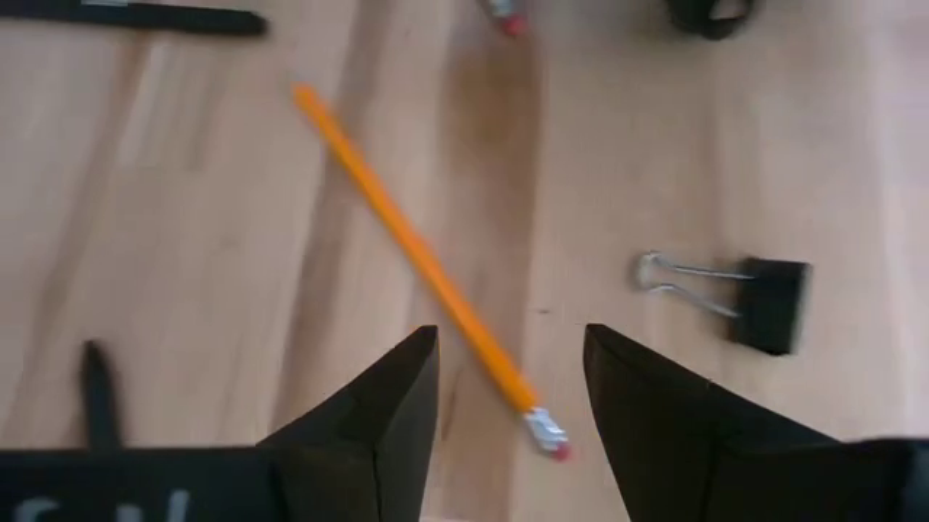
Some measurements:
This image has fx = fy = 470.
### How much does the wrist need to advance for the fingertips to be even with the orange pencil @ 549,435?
3.4cm

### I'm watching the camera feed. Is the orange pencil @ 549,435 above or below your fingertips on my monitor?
below

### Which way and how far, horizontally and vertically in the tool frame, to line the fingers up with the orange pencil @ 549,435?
right: 1.6cm; down: 5.7cm

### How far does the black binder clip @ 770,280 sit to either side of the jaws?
right: 9.4cm

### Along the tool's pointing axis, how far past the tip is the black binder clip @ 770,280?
5.6cm

